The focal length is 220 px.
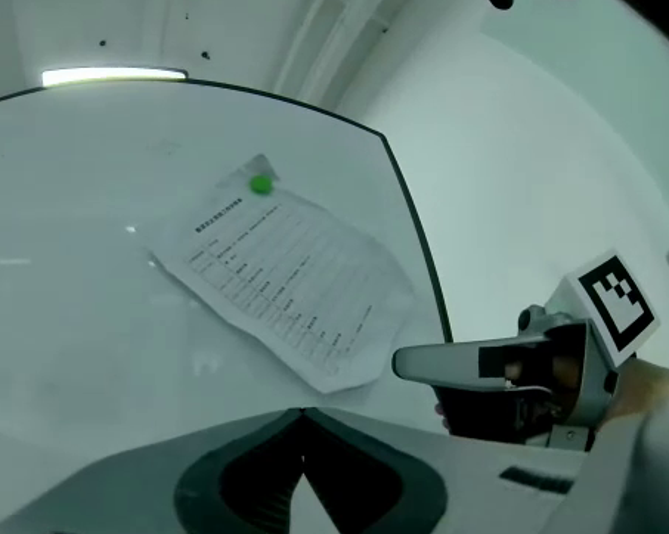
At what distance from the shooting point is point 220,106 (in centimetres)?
35.1

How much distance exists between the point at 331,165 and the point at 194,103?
0.284 metres

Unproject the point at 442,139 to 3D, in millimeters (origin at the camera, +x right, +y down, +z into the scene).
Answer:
(530, -624, 1008)

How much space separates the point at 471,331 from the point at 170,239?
886 mm

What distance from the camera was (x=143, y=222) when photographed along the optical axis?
0.638 feet

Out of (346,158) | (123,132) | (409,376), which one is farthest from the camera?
(346,158)

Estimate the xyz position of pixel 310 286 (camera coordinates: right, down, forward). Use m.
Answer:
(-0.027, 0.023, 0.253)

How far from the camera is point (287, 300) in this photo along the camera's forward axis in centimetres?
23.2

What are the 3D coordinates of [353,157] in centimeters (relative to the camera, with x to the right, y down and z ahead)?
(4.3, -22.7, 45.1)

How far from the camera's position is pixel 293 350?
0.681 feet

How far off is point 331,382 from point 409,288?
0.630 feet

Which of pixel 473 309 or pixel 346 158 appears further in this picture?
pixel 473 309

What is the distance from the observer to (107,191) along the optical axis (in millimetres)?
186

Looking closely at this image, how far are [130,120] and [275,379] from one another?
45.6 cm

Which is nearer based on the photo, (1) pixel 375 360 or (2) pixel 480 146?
(1) pixel 375 360

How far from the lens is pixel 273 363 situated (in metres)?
0.194

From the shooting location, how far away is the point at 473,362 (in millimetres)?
124

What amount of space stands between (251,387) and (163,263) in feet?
0.505

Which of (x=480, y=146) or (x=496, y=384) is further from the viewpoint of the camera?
(x=480, y=146)

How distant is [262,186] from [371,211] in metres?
0.185

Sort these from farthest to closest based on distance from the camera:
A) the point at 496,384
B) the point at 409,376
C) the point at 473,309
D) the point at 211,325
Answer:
the point at 473,309 > the point at 211,325 > the point at 409,376 > the point at 496,384

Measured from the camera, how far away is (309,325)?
0.751ft

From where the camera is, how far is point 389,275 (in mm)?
319
